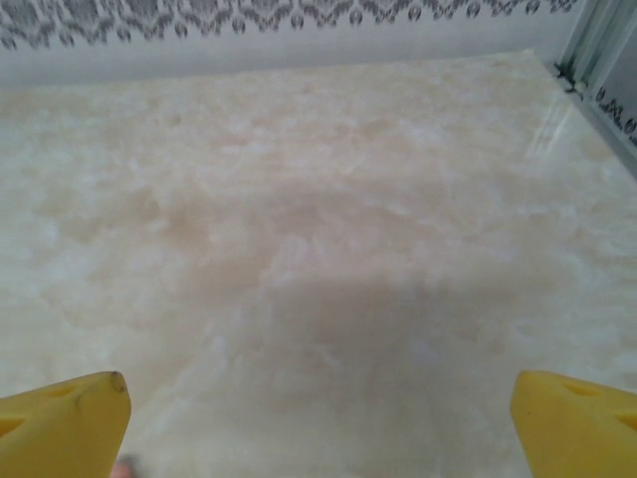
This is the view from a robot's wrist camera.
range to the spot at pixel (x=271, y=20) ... 394 millimetres
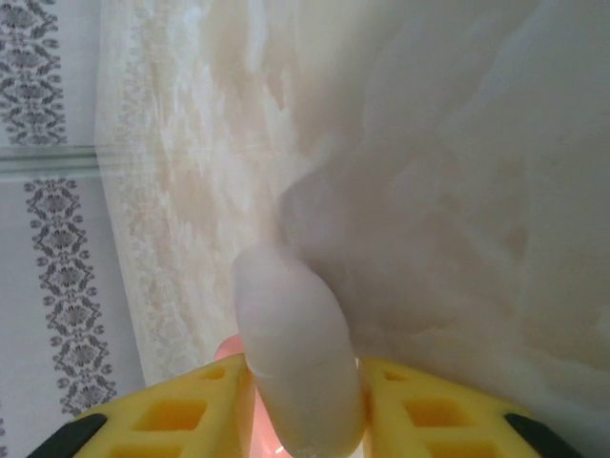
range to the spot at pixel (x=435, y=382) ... 75 millimetres
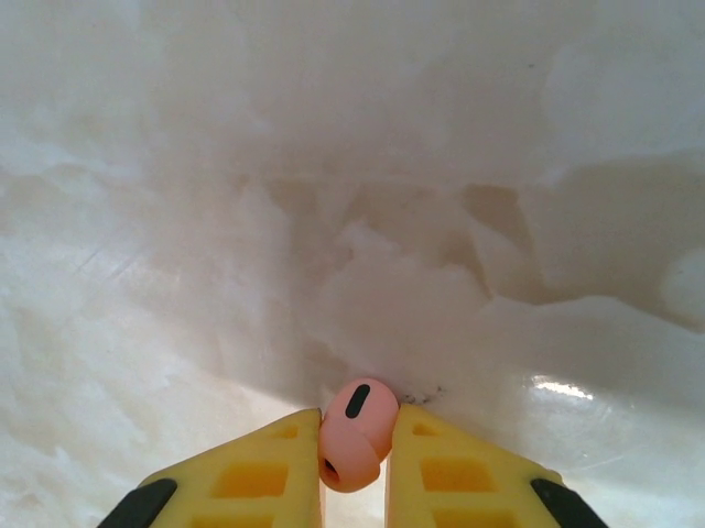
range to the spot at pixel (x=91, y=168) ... 92 millimetres
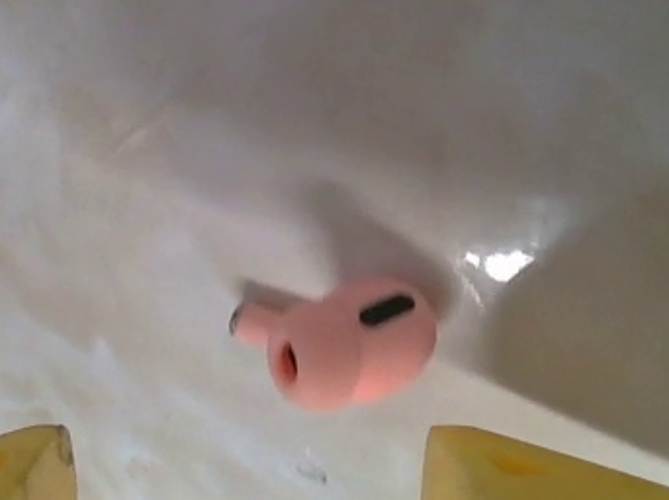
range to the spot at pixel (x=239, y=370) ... 128 millimetres
